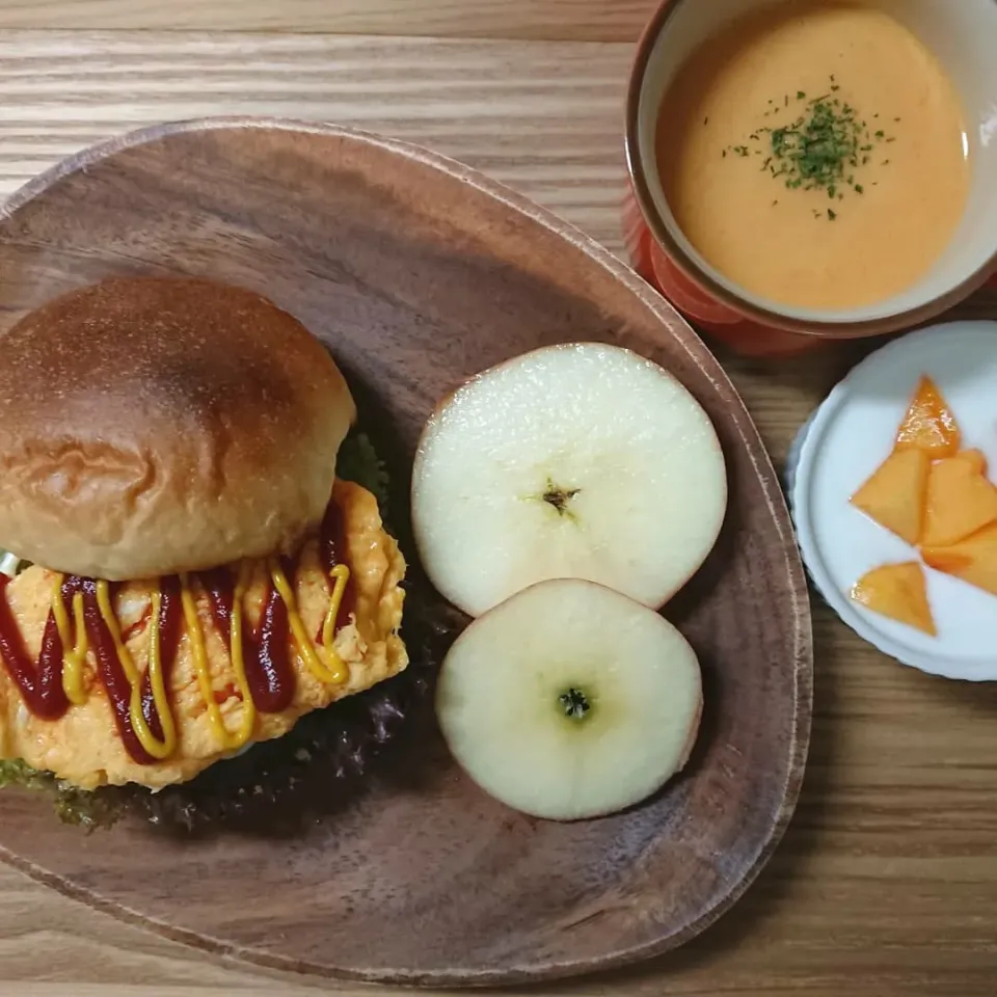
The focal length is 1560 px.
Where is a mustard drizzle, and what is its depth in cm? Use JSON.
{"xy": [198, 654], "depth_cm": 35.8}
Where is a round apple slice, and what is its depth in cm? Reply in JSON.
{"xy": [568, 480], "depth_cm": 39.9}
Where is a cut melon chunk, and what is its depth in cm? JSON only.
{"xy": [897, 493], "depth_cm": 39.4}
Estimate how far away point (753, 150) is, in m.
0.367
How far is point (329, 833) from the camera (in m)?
0.397
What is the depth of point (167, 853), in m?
0.394
